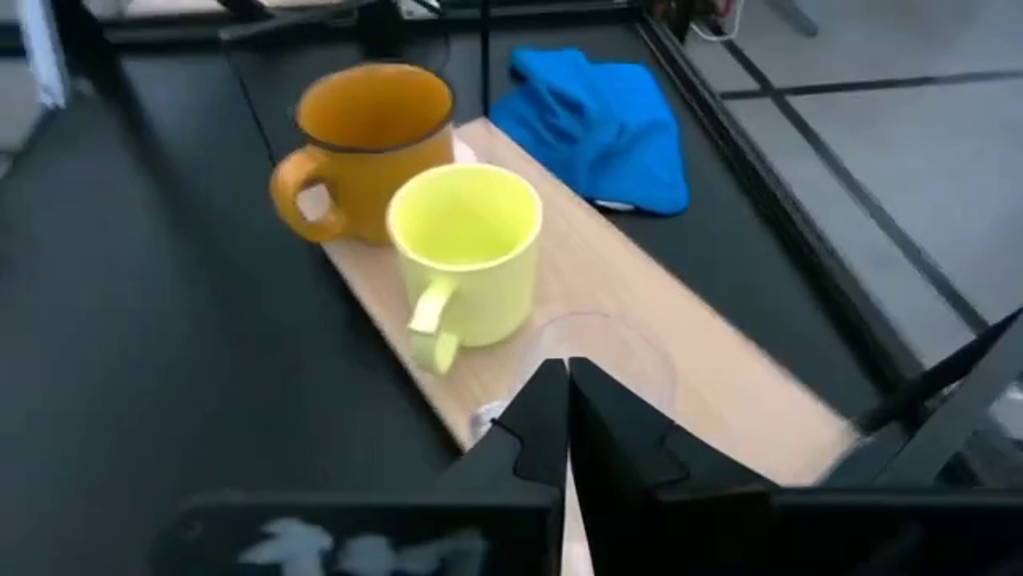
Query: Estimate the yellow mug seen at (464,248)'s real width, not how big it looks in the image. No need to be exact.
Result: Probably around 8 centimeters.
